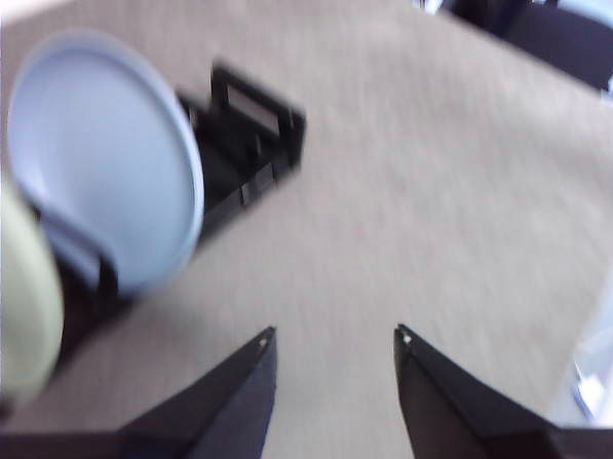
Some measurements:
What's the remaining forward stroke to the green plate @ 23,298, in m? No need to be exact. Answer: 0.16
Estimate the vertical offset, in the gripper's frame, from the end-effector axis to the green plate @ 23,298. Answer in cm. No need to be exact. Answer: 7 down
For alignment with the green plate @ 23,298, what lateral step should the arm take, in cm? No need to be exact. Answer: 20 to the left
